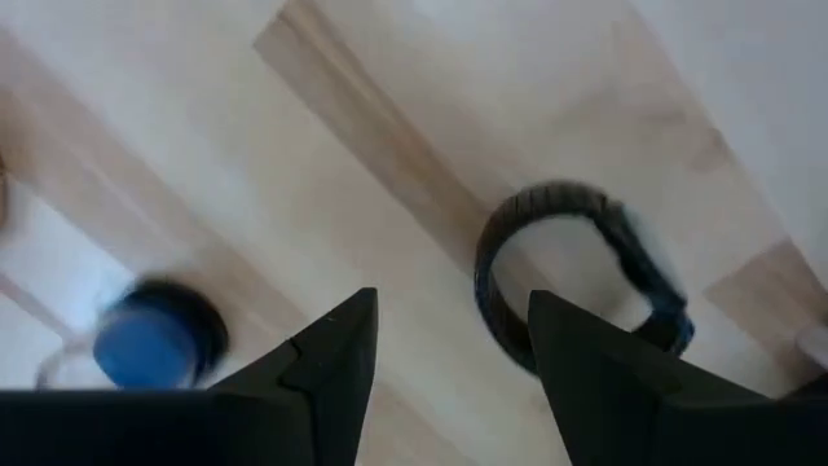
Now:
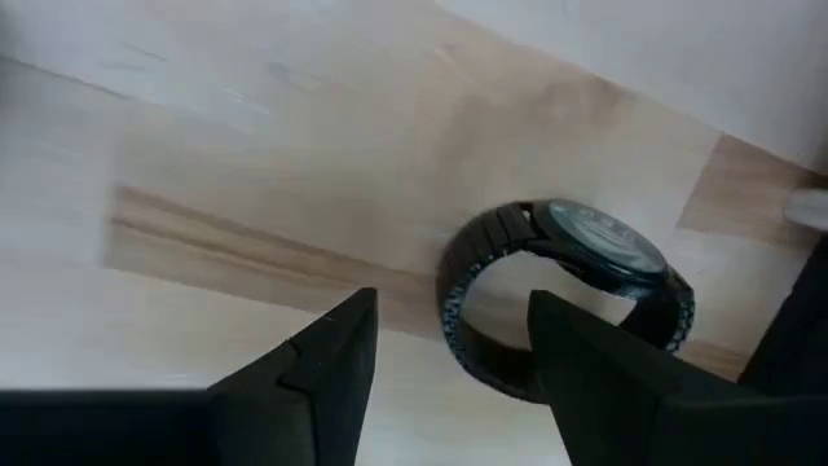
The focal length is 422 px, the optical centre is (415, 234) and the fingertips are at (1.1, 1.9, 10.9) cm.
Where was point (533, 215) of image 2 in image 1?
[605, 203]
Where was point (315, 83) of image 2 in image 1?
out of view
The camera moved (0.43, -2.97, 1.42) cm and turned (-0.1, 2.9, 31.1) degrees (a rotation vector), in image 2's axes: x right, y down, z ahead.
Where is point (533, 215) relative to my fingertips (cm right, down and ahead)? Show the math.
In image 1: (605, 203)
Lens distortion: small
Without the rotation = (605, 203) rotated by (0.1, -2.9, -31.1) degrees = (539, 117)
Shift in y = 117 − 215 = -98 px
Pixels from centre = 117 − 234 = -117 px
Depth = (focal length × move down − pixels from centre × move ahead) ÷ shift = (422 × (-2.97) − (-117) × 1.42) ÷ (-98) = (-1253.34 − (-166.14)) ÷ (-98) = -1087.2 ÷ (-98) = 11.1 cm
Right of the camera = (x − centre x) × depth ÷ focal length = (533 − 415) × 11.1 ÷ 422 = 3.1 cm
Down from the camera = (y − centre y) × depth ÷ focal length = (215 − 234) × 11.1 ÷ 422 = -0.5 cm
From the fingertips = (right, down, depth) − fingertips = (3.1, -0.5, 11.1) − (1.1, 1.9, 10.9) = (2.0, -2.4, 0.2) cm
If I closed now, would that point be between the fingertips? no
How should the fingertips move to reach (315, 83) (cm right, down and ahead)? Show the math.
In image 1: out of view, so can't triangulate
Depth by eye ≈ 10.3 cm
Right of the camera = (x − centre x) × depth ÷ focal length = (315 − 415) × 10.3 ÷ 422 = -2.4 cm
Down from the camera = (y − centre y) × depth ÷ focal length = (83 − 234) × 10.3 ÷ 422 = -3.7 cm
From the fingertips = (right, down, depth) − fingertips = (-2.4, -3.7, 10.3) − (1.1, 1.9, 10.9) = (-3.5, -5.6, -0.6) cm
If I closed now, would that point be between the fingertips? no
